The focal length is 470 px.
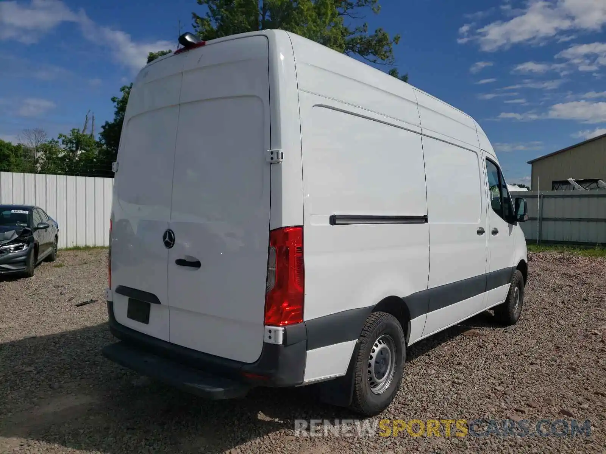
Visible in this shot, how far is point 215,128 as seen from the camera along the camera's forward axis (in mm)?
3223

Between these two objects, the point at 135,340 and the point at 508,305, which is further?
the point at 508,305

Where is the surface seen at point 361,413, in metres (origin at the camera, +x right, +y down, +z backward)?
(0.44, 1.39, -3.55)

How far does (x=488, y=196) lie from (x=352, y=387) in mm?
3202

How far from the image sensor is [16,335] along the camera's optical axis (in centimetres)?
571

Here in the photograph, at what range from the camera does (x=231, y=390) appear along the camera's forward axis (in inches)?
116

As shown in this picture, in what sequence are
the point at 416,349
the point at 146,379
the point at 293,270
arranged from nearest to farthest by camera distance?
the point at 293,270 → the point at 146,379 → the point at 416,349

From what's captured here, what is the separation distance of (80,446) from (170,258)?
139 centimetres

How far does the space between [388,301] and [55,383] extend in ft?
10.1

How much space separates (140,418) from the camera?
3613 mm

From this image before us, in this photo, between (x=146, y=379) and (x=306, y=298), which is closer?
(x=306, y=298)

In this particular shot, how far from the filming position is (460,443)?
11.1 ft

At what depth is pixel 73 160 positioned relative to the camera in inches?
1035

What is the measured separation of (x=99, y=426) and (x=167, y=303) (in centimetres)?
105

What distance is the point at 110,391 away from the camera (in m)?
4.13

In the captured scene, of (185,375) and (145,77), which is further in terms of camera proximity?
(145,77)

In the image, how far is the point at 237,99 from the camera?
123 inches

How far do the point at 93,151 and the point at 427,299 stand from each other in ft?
94.8

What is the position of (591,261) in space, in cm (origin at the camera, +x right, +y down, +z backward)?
(776, 92, -1276)

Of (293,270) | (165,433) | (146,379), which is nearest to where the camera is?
(293,270)

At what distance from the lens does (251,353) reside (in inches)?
117

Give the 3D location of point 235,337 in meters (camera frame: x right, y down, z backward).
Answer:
(-0.43, 0.71, -3.04)

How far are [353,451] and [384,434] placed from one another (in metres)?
0.34
